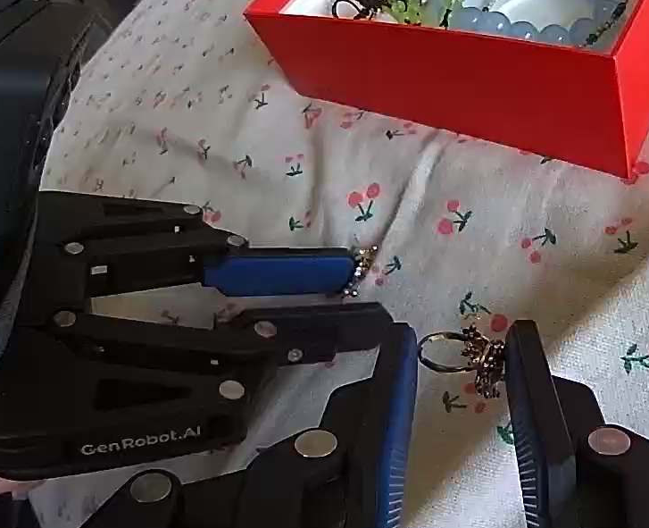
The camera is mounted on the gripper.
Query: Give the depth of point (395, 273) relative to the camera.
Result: about 20.1 centimetres
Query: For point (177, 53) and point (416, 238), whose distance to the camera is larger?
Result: point (177, 53)
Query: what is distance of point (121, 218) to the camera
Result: about 20.3 centimetres
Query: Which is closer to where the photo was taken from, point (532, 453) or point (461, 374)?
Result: point (532, 453)
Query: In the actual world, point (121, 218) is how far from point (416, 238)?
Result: about 11.3 centimetres
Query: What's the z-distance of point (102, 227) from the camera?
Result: about 19.5 centimetres
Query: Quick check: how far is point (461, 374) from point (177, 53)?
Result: about 33.6 centimetres
